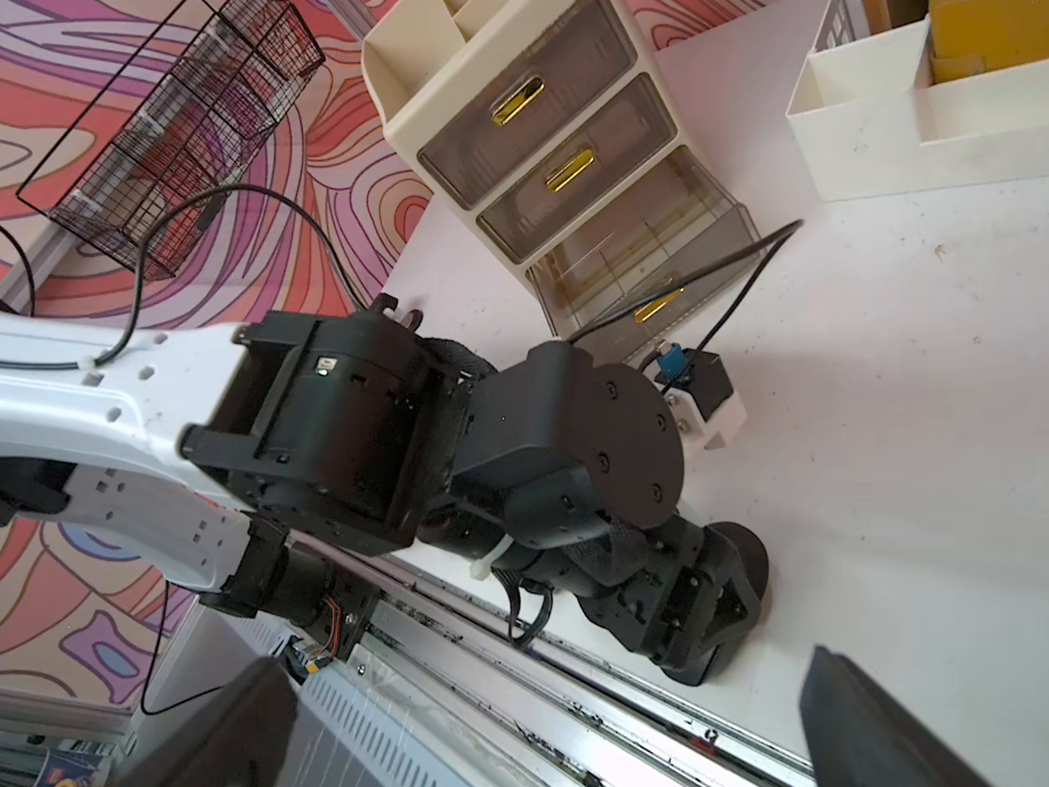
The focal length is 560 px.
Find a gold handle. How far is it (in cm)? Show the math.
Pixel: (523, 95)
Edge pixels: (492, 120), (543, 80)
Size in the image = √((543 - 492)² + (120 - 80)²) = 65 px
Actual size ≈ 5.0 cm
Distance = focal length · actual size / size in the image = 560 · 5.0 / 65 = 43.1 cm
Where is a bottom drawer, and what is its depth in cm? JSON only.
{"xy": [673, 224], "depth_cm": 55.9}
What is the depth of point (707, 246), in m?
0.501
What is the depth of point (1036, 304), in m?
0.354
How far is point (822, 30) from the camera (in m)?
0.467
